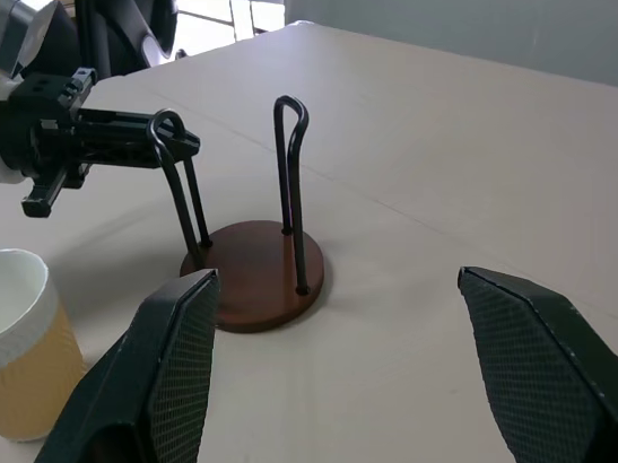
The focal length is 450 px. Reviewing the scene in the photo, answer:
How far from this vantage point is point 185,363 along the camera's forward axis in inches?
2.89

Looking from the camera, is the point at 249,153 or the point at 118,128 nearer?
the point at 118,128

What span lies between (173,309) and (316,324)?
22.5 cm

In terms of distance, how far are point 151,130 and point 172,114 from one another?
28mm

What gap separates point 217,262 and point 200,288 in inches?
9.77

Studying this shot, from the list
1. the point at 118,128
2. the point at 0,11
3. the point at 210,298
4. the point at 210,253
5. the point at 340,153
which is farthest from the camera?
the point at 340,153

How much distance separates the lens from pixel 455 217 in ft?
1.24

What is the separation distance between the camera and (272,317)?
289mm

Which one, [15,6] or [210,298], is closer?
[210,298]

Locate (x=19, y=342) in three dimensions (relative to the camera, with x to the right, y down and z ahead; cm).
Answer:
(-13.2, 5.1, 19.6)

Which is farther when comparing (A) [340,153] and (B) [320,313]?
(A) [340,153]

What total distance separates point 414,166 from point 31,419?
1.207 feet

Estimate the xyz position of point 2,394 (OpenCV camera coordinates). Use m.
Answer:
(-0.147, 0.078, 0.206)

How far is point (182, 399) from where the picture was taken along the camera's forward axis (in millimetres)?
71

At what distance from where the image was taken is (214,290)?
9.8 cm

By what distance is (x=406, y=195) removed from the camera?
0.41 metres

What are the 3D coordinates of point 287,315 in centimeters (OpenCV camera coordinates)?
(-1.4, 5.5, 29.3)

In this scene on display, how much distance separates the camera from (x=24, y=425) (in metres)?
0.23

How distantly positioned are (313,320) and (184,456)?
0.23 metres

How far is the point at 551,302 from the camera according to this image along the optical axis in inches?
3.07

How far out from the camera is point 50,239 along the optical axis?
0.36 metres

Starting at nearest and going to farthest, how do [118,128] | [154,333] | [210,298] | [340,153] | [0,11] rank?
[154,333] → [210,298] → [0,11] → [118,128] → [340,153]
